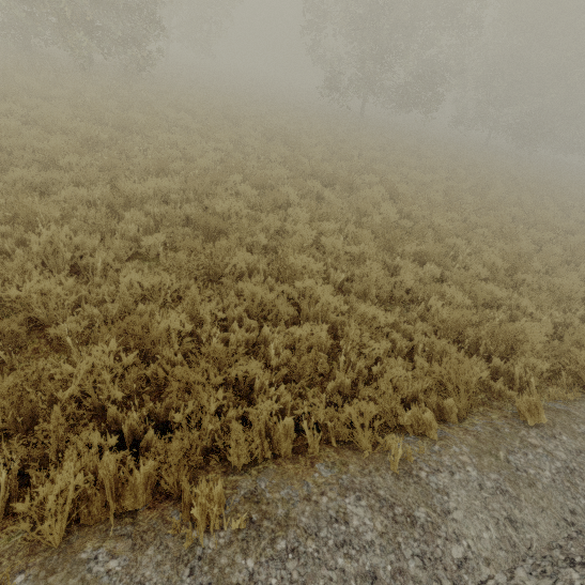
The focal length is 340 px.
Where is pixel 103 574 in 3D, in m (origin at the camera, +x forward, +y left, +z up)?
(2.24, 1.15, -1.72)

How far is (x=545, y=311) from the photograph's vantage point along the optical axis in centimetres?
685

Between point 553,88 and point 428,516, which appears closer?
point 428,516

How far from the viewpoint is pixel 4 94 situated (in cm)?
1112

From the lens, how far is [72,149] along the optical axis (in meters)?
8.22

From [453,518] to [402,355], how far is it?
2453mm

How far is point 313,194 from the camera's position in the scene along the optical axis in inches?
391

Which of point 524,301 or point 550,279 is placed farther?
point 550,279

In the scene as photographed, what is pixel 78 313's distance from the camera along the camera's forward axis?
462 cm

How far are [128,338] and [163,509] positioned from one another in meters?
1.74

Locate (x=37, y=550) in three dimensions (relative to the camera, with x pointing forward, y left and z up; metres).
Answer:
(2.40, 1.66, -1.68)

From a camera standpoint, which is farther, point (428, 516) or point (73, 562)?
point (428, 516)

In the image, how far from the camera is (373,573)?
2.46 meters

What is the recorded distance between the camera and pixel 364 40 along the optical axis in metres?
24.4

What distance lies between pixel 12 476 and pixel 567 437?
17.6 feet

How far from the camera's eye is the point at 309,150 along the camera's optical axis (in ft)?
43.9

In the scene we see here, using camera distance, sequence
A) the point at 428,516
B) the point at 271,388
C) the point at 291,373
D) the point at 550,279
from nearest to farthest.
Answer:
the point at 428,516, the point at 271,388, the point at 291,373, the point at 550,279

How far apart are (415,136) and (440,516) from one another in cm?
3069

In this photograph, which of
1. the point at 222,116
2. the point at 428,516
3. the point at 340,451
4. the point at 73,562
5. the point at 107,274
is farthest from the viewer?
the point at 222,116

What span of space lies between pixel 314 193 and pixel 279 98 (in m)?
24.2

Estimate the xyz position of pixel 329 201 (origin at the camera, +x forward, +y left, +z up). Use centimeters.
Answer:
(960, -109, 261)

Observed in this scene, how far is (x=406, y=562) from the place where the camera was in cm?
255
